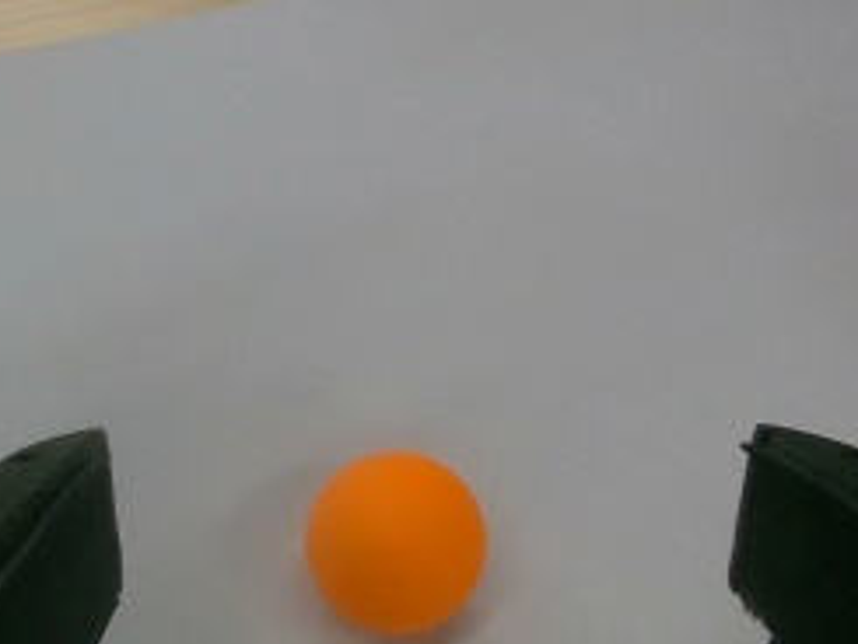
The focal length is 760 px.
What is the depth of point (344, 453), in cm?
20.4
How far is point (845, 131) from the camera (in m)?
0.32
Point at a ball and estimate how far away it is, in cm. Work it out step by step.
Pixel: (397, 540)
Endpoints: (397, 453), (397, 638)
Apparent span = 638 - 453 = 185 px
True span ~ 4.0 cm
Distance from the camera = focal length * true span / apparent span = 760 * 4.0 / 185 = 16.4 cm
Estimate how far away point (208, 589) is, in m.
0.18
